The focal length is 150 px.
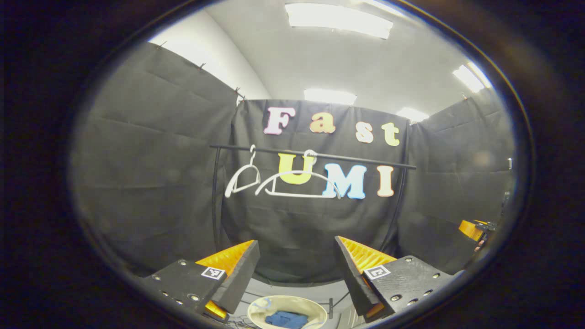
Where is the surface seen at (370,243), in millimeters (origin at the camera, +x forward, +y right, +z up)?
(1055, 741, -819)

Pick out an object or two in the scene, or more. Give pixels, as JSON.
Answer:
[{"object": "black rail", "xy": [357, 160]}, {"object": "blue garment", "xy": [285, 319]}, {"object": "round cream hamper", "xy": [260, 305]}]

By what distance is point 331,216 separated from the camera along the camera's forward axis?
1105 mm

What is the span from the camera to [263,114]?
125.5cm

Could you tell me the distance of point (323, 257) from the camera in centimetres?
108.9

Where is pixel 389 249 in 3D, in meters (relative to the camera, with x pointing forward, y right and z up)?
(1.007, 0.984, -0.951)

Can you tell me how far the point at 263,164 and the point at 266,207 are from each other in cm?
41.5

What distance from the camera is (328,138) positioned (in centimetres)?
118.5

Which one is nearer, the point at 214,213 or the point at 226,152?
the point at 214,213

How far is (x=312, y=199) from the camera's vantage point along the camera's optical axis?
3.724 ft

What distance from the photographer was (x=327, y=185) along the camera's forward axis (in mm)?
1147

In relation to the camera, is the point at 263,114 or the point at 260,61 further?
the point at 260,61

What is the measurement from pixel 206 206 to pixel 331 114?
4.561 feet

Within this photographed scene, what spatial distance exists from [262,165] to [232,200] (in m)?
0.449

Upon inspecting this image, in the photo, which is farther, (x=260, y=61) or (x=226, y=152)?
(x=260, y=61)

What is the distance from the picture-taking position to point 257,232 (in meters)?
1.155

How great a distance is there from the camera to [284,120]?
1.228 m

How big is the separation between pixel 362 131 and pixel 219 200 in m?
1.427
